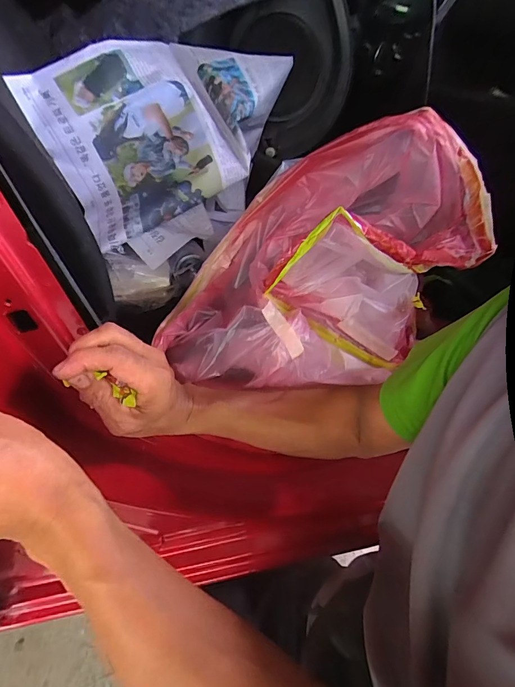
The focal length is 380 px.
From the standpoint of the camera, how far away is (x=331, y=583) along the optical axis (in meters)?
0.52

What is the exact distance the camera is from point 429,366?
0.36 m

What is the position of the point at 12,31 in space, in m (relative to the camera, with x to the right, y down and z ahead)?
(-0.373, -0.475, 0.578)

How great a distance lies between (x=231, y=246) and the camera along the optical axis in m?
0.54

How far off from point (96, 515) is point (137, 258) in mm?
432

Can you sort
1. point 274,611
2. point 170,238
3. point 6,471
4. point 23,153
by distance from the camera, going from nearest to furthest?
point 6,471
point 23,153
point 274,611
point 170,238

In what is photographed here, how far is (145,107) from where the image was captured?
57.1 centimetres

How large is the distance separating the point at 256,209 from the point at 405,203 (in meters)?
0.19

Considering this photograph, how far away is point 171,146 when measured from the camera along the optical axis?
596mm

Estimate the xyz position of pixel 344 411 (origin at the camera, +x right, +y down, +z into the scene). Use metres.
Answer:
(0.100, 0.077, 0.433)

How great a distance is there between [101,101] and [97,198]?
5.33 inches

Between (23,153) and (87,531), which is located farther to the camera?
(23,153)

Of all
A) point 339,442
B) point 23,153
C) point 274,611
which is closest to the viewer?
point 23,153

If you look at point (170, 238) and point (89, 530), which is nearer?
point (89, 530)

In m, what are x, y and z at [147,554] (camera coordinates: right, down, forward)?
(-0.070, 0.133, 0.240)

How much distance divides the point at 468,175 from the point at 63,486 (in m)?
0.54

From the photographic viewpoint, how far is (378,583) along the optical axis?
1.144 ft

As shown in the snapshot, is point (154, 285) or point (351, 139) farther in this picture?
point (154, 285)

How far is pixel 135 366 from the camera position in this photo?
12.40 inches

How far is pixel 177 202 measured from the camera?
0.57 metres

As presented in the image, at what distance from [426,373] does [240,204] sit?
497mm

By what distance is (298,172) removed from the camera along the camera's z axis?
1.607ft

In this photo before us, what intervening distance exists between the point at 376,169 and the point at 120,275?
0.39m
